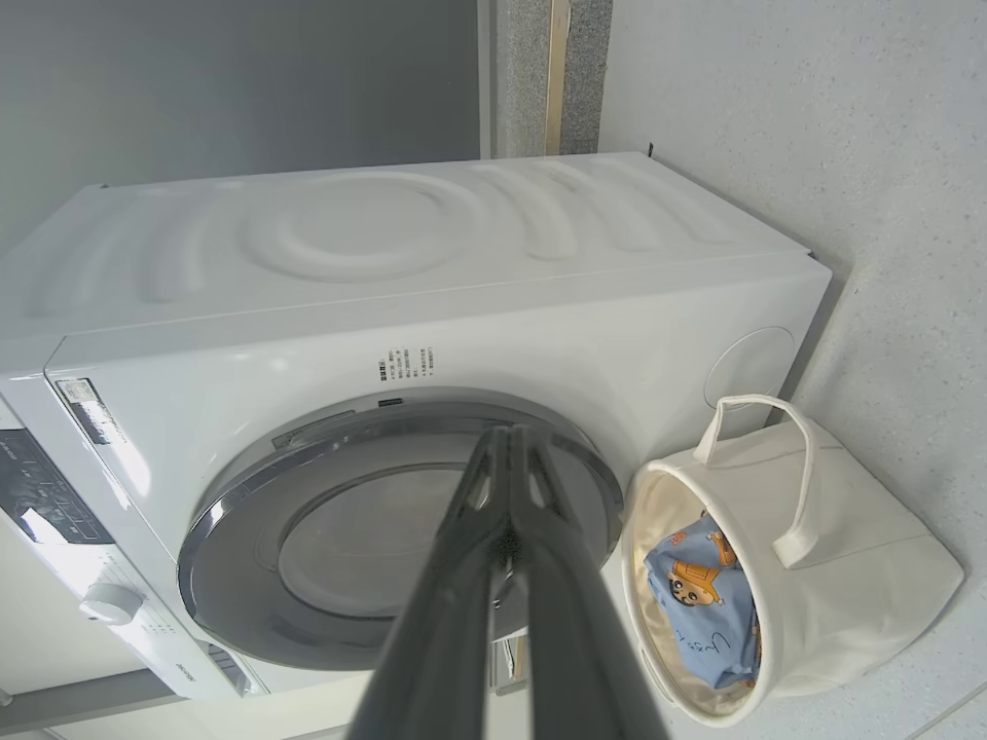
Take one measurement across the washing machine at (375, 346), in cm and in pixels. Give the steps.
Physical size ≈ 84.7 cm
Edges: (80, 606), (592, 155)
Apparent size = √((592 − 80)² + (606 − 155)²) = 682 px
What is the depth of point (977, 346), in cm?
40.7
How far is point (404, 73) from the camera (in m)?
0.932
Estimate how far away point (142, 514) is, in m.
0.460
